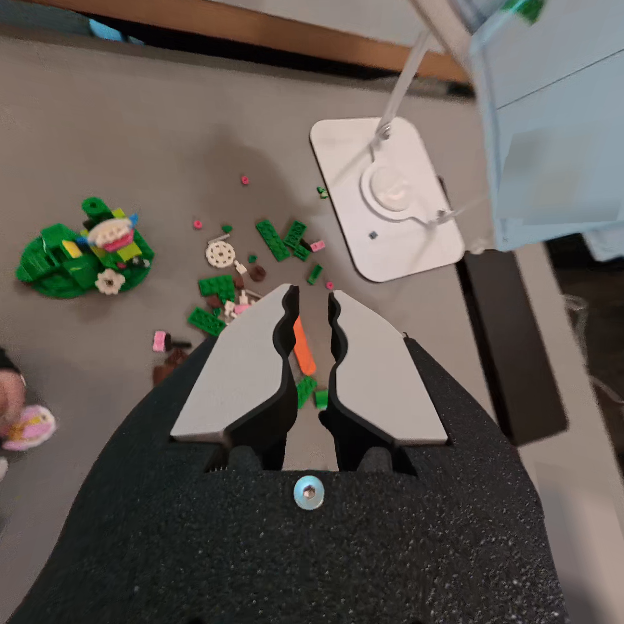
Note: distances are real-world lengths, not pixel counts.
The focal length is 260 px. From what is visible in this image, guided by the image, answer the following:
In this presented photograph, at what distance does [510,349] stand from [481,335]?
0.043 m

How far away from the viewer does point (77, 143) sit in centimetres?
26.1

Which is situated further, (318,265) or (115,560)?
(318,265)

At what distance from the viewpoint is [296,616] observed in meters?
0.037

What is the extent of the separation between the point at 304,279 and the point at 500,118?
200 mm

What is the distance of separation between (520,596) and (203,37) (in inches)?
19.36

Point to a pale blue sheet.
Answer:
[557, 135]

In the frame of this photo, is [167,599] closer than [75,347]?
Yes

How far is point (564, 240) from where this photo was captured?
4.599 ft

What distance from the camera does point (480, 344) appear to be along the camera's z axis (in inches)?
13.47

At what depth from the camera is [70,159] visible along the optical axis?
25.6 centimetres

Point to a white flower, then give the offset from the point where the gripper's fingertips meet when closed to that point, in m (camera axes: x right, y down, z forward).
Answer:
(110, 281), offset (-0.178, -0.016, 0.087)

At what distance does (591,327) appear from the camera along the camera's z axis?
1446 millimetres

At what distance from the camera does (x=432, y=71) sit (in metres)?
0.389

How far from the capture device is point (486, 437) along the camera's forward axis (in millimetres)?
63

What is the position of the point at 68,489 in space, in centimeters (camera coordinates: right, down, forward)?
(-19.3, 14.0, 20.7)

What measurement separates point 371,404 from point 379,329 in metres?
0.034

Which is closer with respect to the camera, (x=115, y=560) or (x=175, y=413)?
(x=115, y=560)

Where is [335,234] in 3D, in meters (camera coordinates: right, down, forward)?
(0.028, -0.094, 0.317)
